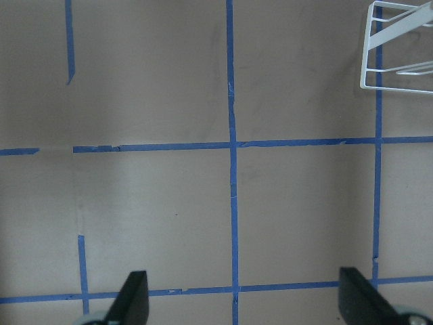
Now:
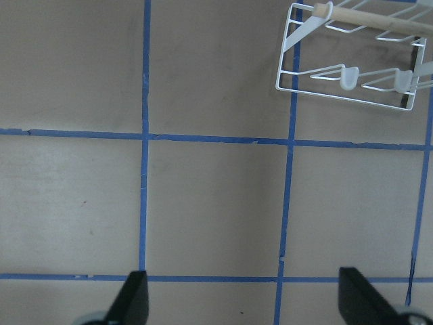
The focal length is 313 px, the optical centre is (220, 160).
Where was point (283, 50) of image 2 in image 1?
[367, 48]
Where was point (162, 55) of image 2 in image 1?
[246, 63]
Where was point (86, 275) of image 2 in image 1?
[181, 290]
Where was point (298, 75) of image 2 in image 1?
[382, 72]
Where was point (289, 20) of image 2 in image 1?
[371, 18]
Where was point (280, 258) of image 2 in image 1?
[374, 260]
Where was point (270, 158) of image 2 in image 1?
[359, 157]
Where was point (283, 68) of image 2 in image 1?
[367, 66]
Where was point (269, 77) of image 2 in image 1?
[353, 76]
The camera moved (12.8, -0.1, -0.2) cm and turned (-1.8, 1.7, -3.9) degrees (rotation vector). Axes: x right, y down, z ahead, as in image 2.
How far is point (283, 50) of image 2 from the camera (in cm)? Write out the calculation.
Same point in image 1: (367, 48)
Lens distortion: small
With the camera's turn undone = (367, 48) rotated by (1.8, -1.7, 3.9) degrees = (365, 48)
Parallax in x = 365 - 283 = 82 px
Pixels from centre = 365 - 220 = 145 px
Depth = (focal length * move right - pixels from centre * move ahead) / parallax = (313 * 12.8 - 145 * (-0.2)) / 82 = (4006.4 - (-29)) / 82 = 4035.4 / 82 = 49.2 cm
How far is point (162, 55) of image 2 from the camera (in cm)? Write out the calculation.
Same point in image 1: (246, 63)
Lens distortion: small
With the camera's turn undone = (246, 63) rotated by (1.8, -1.7, 3.9) degrees = (244, 54)
Parallax in x = 244 - 162 = 82 px
Pixels from centre = 244 - 220 = 24 px
Depth = (focal length * move right - pixels from centre * move ahead) / parallax = (313 * 12.8 - 24 * (-0.2)) / 82 = (4006.4 - (-4.8)) / 82 = 4011.2 / 82 = 48.9 cm
